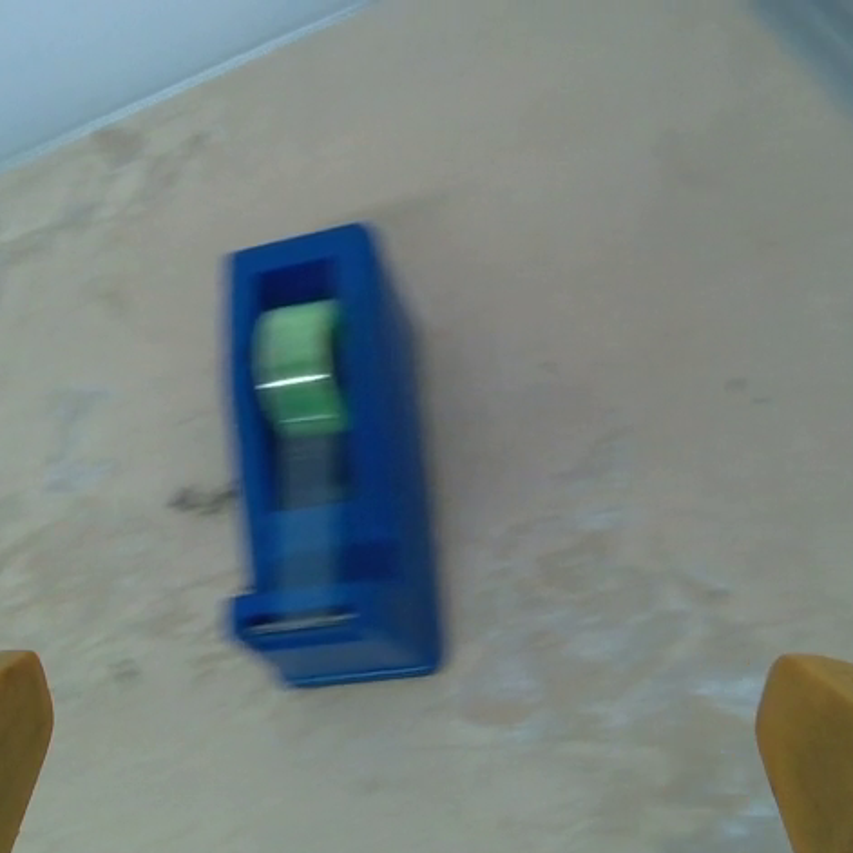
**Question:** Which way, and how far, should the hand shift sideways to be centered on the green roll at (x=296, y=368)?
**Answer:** Left: 3.4 cm.

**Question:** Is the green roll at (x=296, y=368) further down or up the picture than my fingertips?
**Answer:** Up.

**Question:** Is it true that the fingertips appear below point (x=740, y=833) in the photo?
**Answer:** No.

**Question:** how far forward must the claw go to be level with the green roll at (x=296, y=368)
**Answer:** 13.8 cm.

